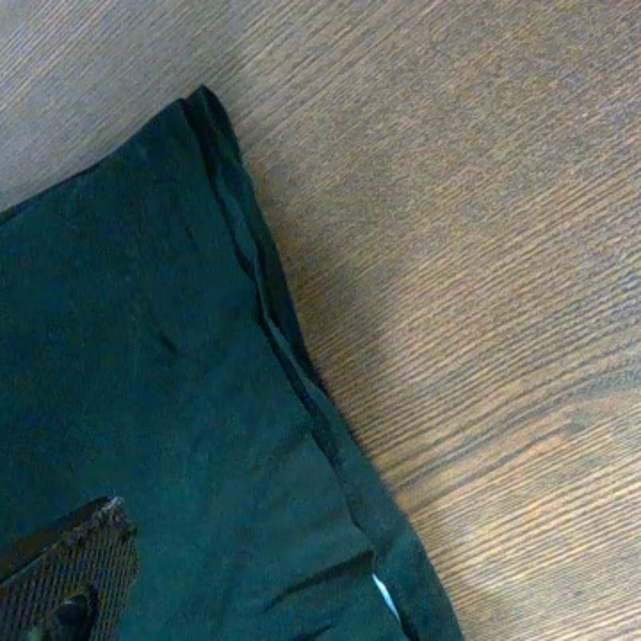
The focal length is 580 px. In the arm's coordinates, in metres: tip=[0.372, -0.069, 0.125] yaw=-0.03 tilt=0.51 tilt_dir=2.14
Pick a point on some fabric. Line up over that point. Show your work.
Fabric: pixel (81, 371)
Spot straight below the gripper: (510, 405)
Offset right in the picture ≈ -0.208 m
Offset up in the picture ≈ 0.007 m
Picture right, in the arm's axes = (cos(yaw), sin(yaw)) = (cos(-0.03), sin(-0.03)) = (1.000, -0.030)
Picture up, in the arm's axes = (-sin(yaw), cos(yaw)) = (0.030, 1.000)
Move = offset right × picture right + offset up × picture up = -0.208 × (1.000, -0.030) + 0.007 × (0.030, 1.000) = (-0.208, 0.013) m
New position = tip + move = (0.372, -0.069) + (-0.208, 0.013) = (0.164, -0.056) m
Length of the move = √((-0.208)² + 0.013²) = 0.208 m
Lined up already (within 0.02 m)? 0.208 ≥ 0.02, so no
